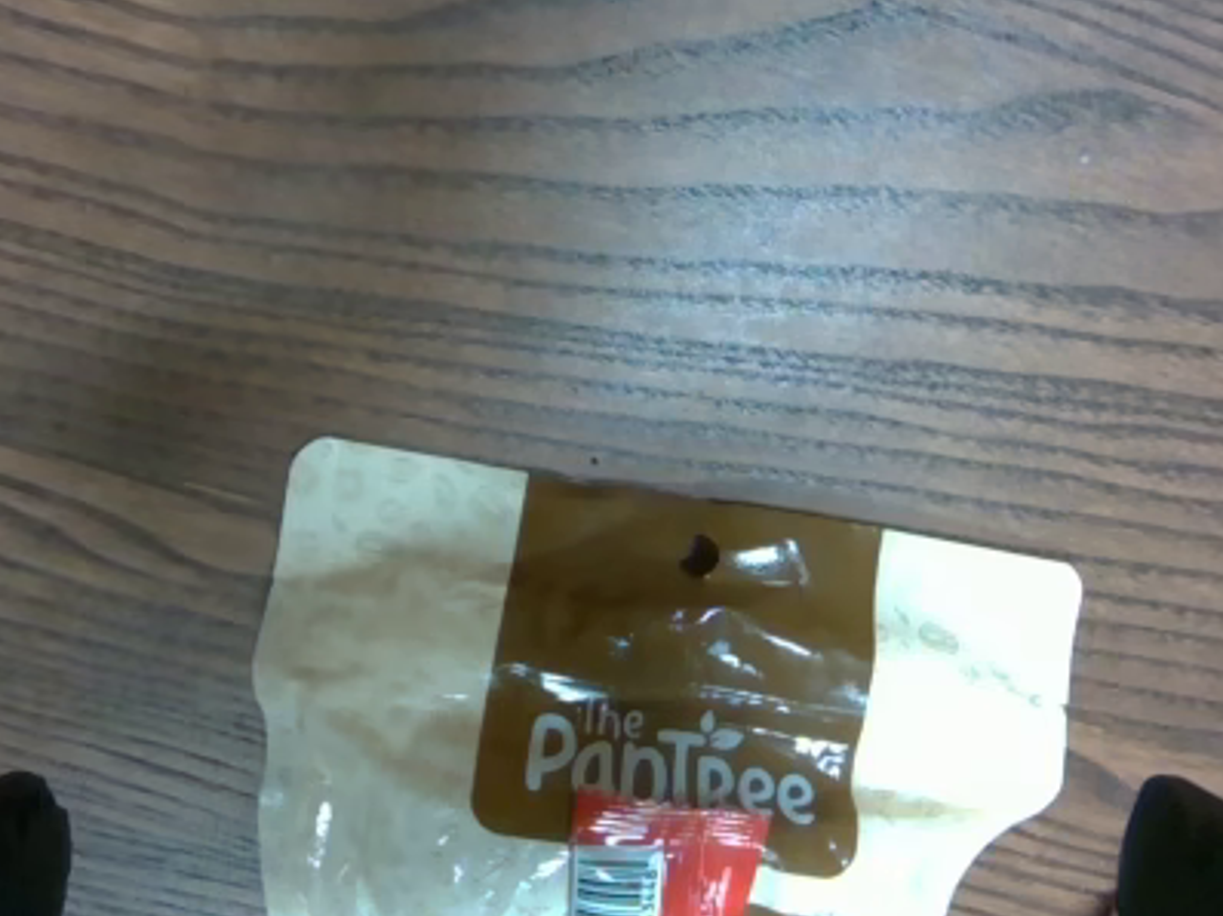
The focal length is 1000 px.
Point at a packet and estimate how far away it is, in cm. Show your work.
Position in the image: (539, 640)
Opposite edges: (268, 726), (987, 839)
Apparent size = √((987 − 268)² + (839 − 726)²) = 728 px
Real size ≈ 13.8 cm
Depth = focal length × real size ÷ apparent size = 1000 × 13.8 ÷ 728 = 19.0 cm
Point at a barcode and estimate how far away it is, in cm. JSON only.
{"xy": [616, 874], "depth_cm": 17.2}
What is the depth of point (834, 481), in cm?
19.4
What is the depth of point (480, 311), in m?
0.184
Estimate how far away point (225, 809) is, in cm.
20.1
